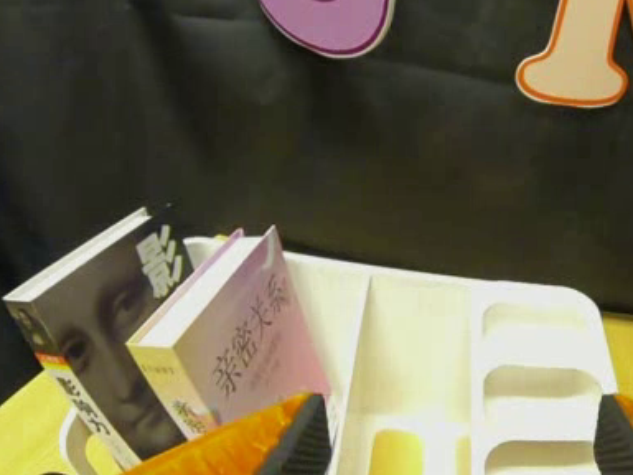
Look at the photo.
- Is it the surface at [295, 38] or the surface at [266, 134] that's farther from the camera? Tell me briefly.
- The surface at [266, 134].
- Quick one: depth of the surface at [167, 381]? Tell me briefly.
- Around 26.0 centimetres.
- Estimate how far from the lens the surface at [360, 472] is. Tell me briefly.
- Estimated at 44.1 centimetres.
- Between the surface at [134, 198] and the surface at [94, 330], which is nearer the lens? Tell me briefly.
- The surface at [94, 330].
